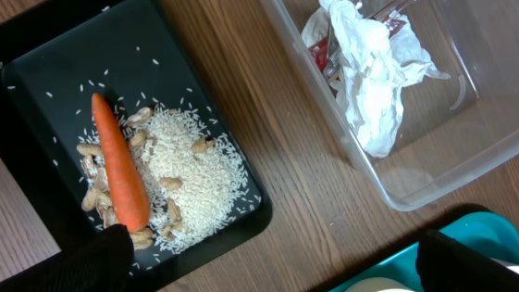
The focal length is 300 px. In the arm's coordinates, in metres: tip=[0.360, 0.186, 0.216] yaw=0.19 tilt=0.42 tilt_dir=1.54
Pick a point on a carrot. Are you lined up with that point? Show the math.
Carrot: at (125, 184)
Going straight down, the gripper lands at: (254, 158)
Gap right in the picture: about -0.120 m
Gap up in the picture: about -0.022 m
Picture right, in the arm's axes = (cos(yaw), sin(yaw)) = (cos(0.19), sin(0.19)) = (0.982, 0.189)
Picture up, in the arm's axes = (-sin(yaw), cos(yaw)) = (-0.189, 0.982)
Move = gap right * picture right + gap up * picture up = -0.120 * (0.982, 0.189) + (-0.022) * (-0.189, 0.982) = (-0.114, -0.044) m
Goal = tip + move = (0.360, 0.186) + (-0.114, -0.044) = (0.246, 0.142) m
Distance to move = sqrt((-0.114)^2 + (-0.044)^2) = 0.122 m
Lined up (within 0.02 m)? 0.122 >= 0.02, so no
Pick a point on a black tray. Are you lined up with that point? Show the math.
Black tray: at (54, 49)
Going straight down, the gripper lands at: (254, 158)
Gap right in the picture: about -0.195 m
Gap up in the picture: about 0.107 m
Picture right, in the arm's axes = (cos(yaw), sin(yaw)) = (cos(0.19), sin(0.19)) = (0.982, 0.189)
Picture up, in the arm's axes = (-sin(yaw), cos(yaw)) = (-0.189, 0.982)
Move = gap right * picture right + gap up * picture up = -0.195 * (0.982, 0.189) + 0.107 * (-0.189, 0.982) = (-0.212, 0.068) m
Goal = tip + move = (0.360, 0.186) + (-0.212, 0.068) = (0.148, 0.254) m
Distance to move = sqrt((-0.212)^2 + 0.068^2) = 0.223 m
Lined up (within 0.02 m)? 0.223 >= 0.02, so no
